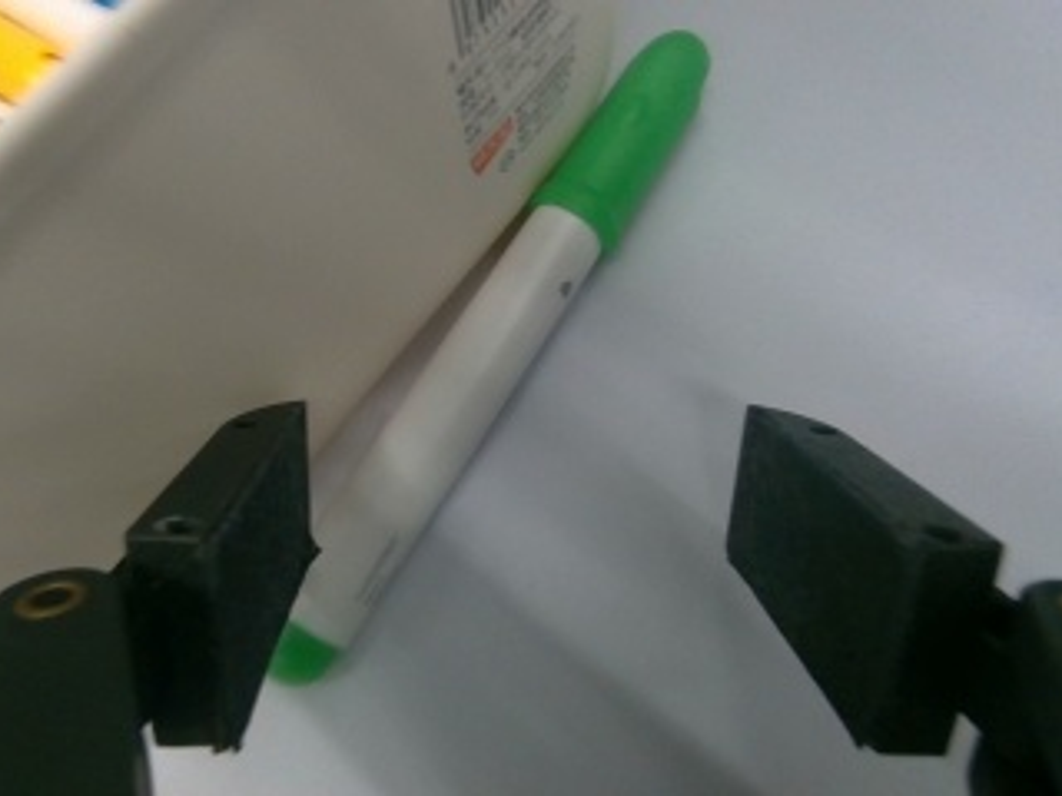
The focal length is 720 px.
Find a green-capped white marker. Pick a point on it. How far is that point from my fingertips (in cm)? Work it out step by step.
Where the fingertips would meet: at (507, 440), depth ≈ 11.2 cm
Green-capped white marker: at (585, 203), depth ≈ 12.6 cm
Ahead = object depth - fingertip depth = 12.6 - 11.2 = 1.4 cm
Right of the fingertips ≈ 1.5 cm
Down from the fingertips ≈ -4.1 cm
Distance = sqrt(ahead^2 + right^2 + down^2) = sqrt(1.4^2 + 1.5^2 + (-4.1)^2) = 4.6 cm
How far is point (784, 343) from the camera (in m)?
0.124
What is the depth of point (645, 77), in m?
0.133
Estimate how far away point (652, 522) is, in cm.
11.8
